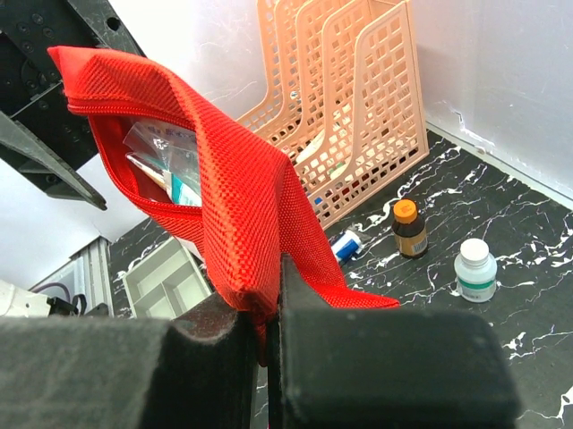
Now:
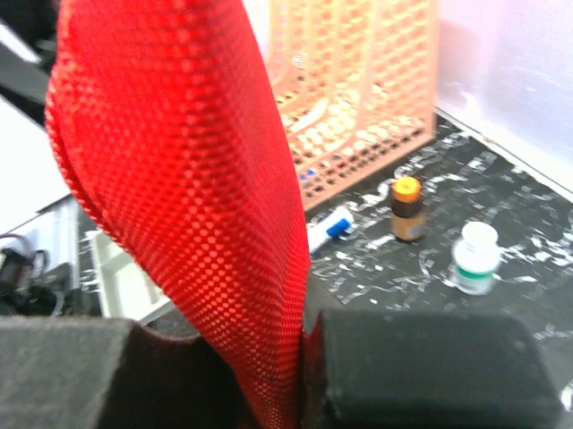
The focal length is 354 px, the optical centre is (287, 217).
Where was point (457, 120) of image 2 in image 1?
[450, 134]
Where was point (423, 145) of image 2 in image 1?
[419, 163]
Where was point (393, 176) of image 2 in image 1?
[394, 195]
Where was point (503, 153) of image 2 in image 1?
[496, 163]
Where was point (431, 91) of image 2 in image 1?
[419, 111]
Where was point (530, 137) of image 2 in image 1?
[518, 147]
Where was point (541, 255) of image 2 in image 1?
[539, 259]
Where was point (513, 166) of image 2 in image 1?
[507, 176]
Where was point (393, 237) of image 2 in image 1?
[399, 253]
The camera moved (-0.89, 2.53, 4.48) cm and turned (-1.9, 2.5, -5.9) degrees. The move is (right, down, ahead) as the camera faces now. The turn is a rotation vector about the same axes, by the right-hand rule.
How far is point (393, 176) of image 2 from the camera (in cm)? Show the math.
Match in image 1: (394, 195)
Lens distortion: small
Corrected for the turn = (394, 195) rotated by (1.9, -2.5, 5.9) degrees = (380, 194)
Parallax in y = 194 - 176 = 18 px
Pixels from centre = 194 - 217 = -23 px
Depth = (focal length · move down - pixels from centre · move ahead) / parallax = (354 · 2.53 - (-23) · 4.48) / 18 = (895.62 - (-103.04)) / 18 = 998.66 / 18 = 55.5 cm
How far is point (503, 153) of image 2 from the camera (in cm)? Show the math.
Match in image 1: (496, 163)
Lens distortion: small
Corrected for the turn = (496, 163) rotated by (1.9, -2.5, 5.9) degrees = (481, 173)
Parallax in x = 481 - 503 = -22 px
Pixels from centre = 481 - 287 = 194 px
Depth = (focal length · move right - pixels from centre · move ahead) / parallax = (354 · (-0.89) - 194 · 4.48) / (-22) = (-315.06 - 869.12) / (-22) = -1184.18 / (-22) = 53.8 cm
